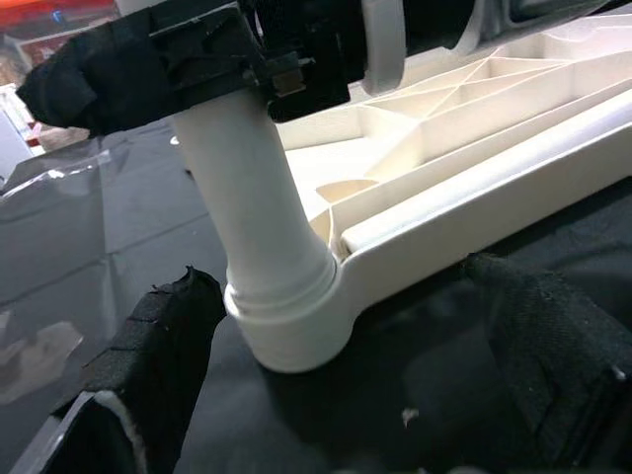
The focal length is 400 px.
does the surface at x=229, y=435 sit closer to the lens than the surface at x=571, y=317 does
no
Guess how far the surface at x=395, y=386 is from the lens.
161 millimeters
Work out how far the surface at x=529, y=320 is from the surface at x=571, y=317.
10 millimeters
